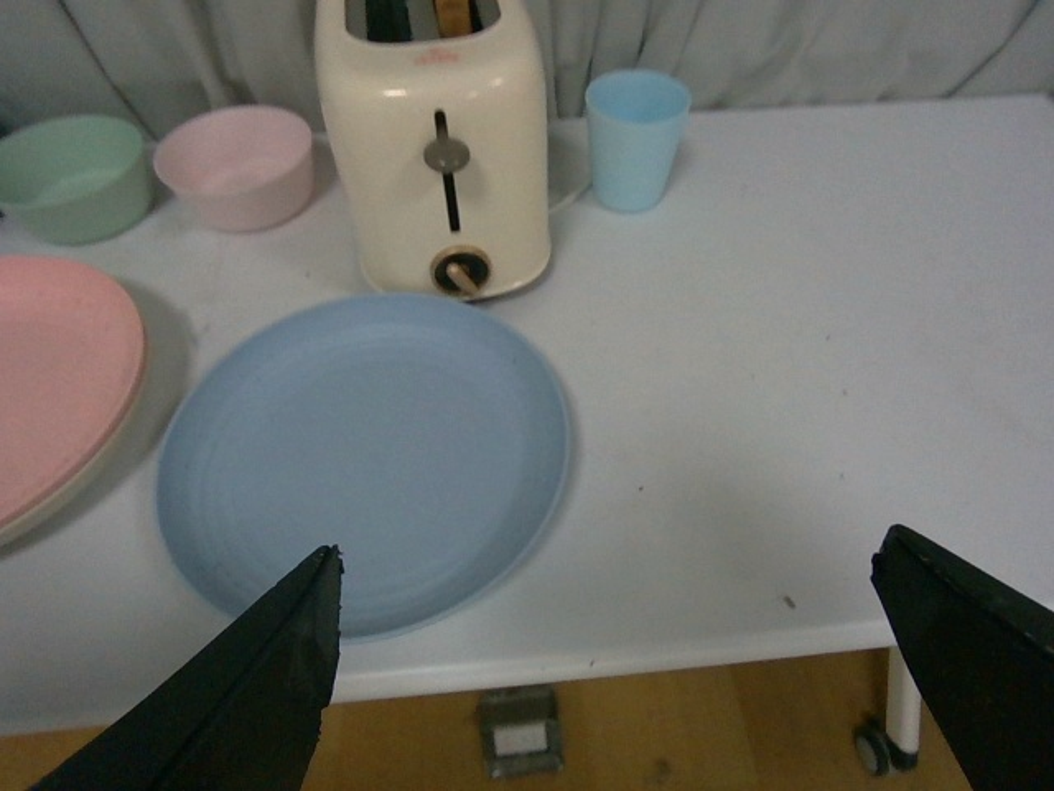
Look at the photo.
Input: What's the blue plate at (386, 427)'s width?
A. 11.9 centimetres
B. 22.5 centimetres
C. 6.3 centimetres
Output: B
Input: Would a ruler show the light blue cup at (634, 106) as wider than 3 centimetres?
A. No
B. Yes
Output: B
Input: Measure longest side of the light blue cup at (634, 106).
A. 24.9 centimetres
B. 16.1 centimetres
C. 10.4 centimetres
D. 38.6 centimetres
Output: C
